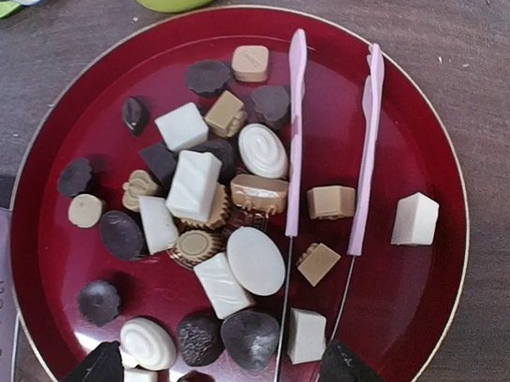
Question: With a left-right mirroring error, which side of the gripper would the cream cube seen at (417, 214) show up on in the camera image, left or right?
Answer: left

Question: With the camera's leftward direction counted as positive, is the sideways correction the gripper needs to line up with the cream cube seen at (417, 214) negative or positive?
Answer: negative

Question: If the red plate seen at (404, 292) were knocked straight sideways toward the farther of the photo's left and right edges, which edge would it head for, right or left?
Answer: left

